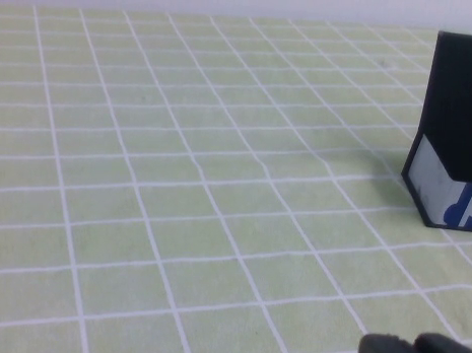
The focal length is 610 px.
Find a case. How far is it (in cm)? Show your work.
Position in the image: (460, 152)
Opposite edges: (451, 32), (451, 228)
Size in pixels = 228 - 32 = 196 px
True size ~ 13.1 cm
Depth = focal length * true size / size in pixels = 610 * 13.1 / 196 = 40.8 cm
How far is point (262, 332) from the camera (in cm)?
31.8
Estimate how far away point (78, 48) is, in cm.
61.3
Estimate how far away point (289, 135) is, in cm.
50.3
